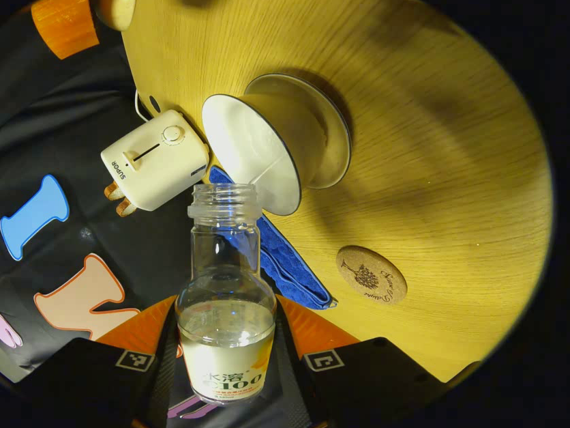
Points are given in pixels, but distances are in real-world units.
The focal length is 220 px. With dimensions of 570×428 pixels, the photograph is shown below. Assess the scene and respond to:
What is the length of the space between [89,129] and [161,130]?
1.217 feet

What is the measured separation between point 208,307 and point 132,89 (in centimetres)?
72.2

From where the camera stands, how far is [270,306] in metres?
0.11

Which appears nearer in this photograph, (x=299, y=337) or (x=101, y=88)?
(x=299, y=337)

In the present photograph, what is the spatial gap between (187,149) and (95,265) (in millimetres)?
370

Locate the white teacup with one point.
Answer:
(262, 145)

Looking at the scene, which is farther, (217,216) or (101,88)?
(101,88)

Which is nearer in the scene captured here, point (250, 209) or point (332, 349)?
point (332, 349)

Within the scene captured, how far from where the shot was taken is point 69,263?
307 mm

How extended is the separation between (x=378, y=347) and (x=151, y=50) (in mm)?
466

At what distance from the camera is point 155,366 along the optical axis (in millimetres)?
53

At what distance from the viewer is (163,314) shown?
97mm

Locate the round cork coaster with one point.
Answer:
[371, 274]

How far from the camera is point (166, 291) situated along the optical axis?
0.41 metres

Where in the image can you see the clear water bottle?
(226, 281)

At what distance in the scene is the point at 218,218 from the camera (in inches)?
3.91

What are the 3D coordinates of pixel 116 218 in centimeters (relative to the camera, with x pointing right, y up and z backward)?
(-38.0, -1.5, -38.8)

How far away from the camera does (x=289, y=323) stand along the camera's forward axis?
0.10m

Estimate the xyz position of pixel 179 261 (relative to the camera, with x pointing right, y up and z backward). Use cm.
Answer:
(-23.3, -12.5, -44.0)

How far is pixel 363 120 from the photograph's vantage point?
12.8 centimetres
